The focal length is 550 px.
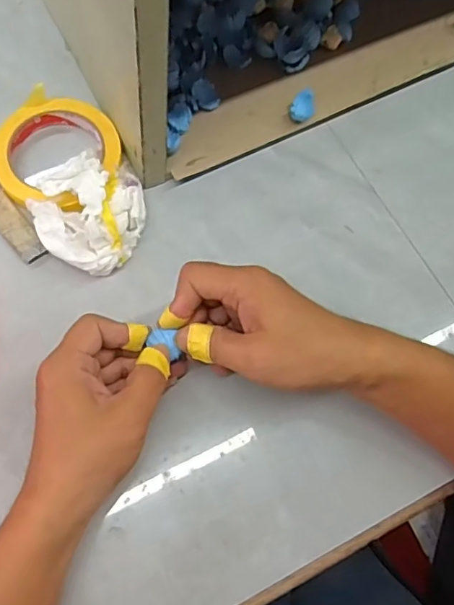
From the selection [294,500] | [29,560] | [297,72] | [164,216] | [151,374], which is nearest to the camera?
[29,560]

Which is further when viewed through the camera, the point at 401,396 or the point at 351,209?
the point at 351,209

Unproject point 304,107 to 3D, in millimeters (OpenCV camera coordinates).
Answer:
(65, -167, 483)

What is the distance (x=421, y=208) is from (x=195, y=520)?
0.32 metres

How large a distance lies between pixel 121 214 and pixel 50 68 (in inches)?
6.90

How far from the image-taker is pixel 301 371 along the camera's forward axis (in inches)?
13.58

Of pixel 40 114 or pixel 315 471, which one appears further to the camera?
pixel 40 114

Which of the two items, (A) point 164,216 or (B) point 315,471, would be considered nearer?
(B) point 315,471

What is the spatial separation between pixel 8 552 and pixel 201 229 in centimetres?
27.6

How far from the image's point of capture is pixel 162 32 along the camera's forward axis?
1.076 ft

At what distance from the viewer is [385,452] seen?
40.4cm

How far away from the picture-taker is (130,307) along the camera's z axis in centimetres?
42.6

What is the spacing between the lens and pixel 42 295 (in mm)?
422

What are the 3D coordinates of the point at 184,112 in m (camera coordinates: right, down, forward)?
(-0.037, -0.161, 0.470)

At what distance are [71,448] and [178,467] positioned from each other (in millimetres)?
99

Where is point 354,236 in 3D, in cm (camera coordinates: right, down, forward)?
(10.5, -5.4, 46.9)

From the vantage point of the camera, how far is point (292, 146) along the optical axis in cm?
49.5

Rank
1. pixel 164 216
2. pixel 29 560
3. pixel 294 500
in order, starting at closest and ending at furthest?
pixel 29 560 < pixel 294 500 < pixel 164 216

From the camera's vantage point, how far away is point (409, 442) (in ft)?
1.32

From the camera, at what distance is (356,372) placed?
0.35 metres

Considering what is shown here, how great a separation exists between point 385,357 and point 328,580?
0.29 metres

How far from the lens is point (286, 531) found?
378 millimetres

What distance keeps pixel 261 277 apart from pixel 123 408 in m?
0.12
